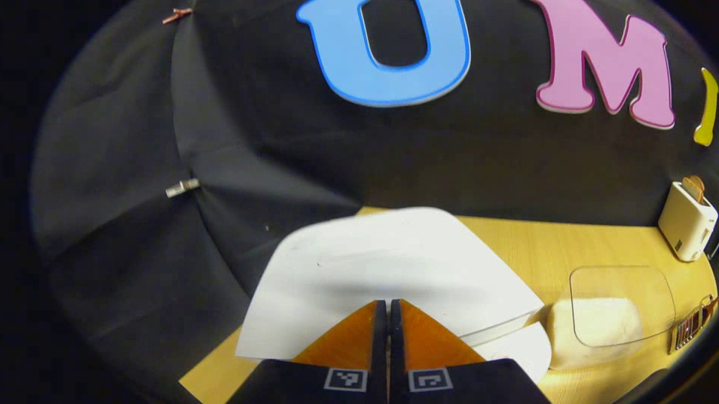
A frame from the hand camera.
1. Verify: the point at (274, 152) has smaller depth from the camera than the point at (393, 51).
nope
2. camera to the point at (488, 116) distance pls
14.0 in
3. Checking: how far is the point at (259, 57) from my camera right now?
17.2 in
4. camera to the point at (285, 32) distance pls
14.8 in
